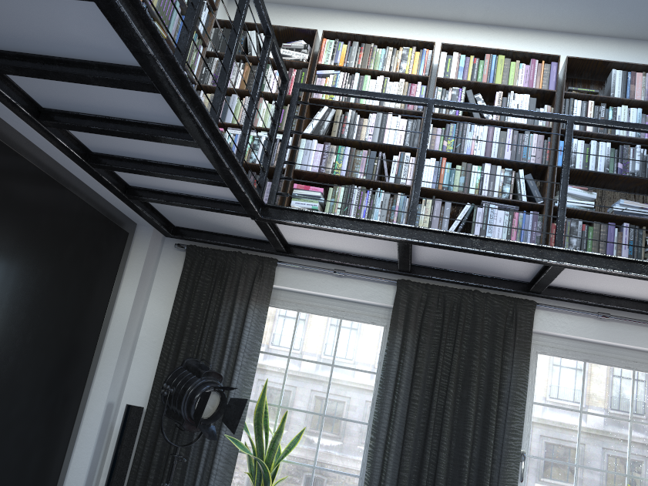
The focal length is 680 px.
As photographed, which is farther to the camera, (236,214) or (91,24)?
(236,214)

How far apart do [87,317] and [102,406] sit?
64cm

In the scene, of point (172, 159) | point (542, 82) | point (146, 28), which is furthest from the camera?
point (542, 82)

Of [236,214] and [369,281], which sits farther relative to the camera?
[369,281]

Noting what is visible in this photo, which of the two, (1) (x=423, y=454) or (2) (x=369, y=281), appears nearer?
(1) (x=423, y=454)

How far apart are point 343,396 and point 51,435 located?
1.89 meters

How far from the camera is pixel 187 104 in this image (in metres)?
2.65

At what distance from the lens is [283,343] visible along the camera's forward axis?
16.3 feet

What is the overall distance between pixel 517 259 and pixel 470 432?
123 centimetres

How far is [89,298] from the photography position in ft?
14.3

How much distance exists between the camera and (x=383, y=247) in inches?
177

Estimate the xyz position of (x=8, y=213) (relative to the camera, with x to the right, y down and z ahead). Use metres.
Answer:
(-1.57, -0.15, 3.40)

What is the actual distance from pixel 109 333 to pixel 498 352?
8.61 ft

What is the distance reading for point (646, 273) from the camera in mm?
3756

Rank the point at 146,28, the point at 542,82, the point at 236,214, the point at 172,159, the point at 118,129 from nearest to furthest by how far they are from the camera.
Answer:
the point at 146,28 < the point at 118,129 < the point at 172,159 < the point at 236,214 < the point at 542,82

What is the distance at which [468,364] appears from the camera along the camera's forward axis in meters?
4.53

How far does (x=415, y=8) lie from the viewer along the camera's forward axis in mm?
5263

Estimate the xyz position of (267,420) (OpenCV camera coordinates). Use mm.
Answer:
(-380, 1195, 4687)

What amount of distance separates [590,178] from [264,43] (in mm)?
2469

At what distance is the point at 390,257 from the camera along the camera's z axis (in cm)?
473

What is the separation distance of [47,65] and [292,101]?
73.0 inches

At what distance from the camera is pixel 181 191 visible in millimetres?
4126

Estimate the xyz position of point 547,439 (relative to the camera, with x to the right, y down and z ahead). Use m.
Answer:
(1.48, 1.30, 4.60)
